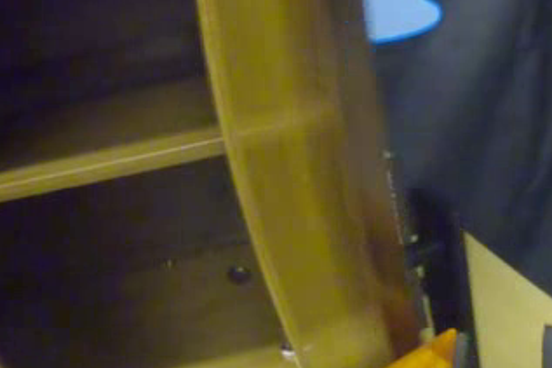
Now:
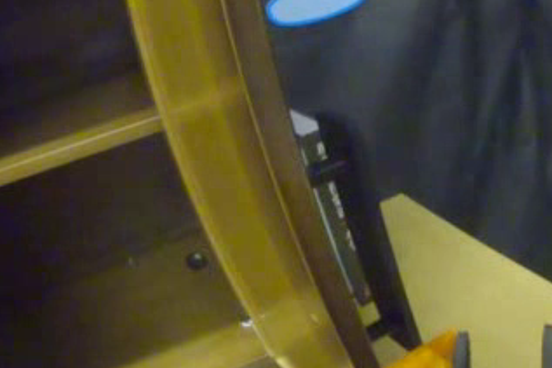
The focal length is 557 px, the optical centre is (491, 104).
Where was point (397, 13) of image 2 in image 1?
[470, 40]
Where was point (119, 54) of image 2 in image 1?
[181, 60]
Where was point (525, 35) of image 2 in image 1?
out of view
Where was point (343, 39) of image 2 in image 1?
[414, 62]
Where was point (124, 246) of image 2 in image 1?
[164, 251]
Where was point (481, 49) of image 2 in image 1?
[550, 82]
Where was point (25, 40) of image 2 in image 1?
[84, 35]
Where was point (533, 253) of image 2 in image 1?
out of view
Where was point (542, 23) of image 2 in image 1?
out of view
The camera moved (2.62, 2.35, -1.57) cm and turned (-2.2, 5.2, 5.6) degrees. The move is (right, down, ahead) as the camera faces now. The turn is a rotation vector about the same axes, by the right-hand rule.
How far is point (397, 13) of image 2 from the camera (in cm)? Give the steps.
Match in image 1: (470, 40)
Lens distortion: too large to triangulate
Estimated depth: about 88.7 cm
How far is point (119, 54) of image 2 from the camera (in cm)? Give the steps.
Match in image 1: (181, 60)
Lens distortion: too large to triangulate
Estimated depth: about 55.7 cm
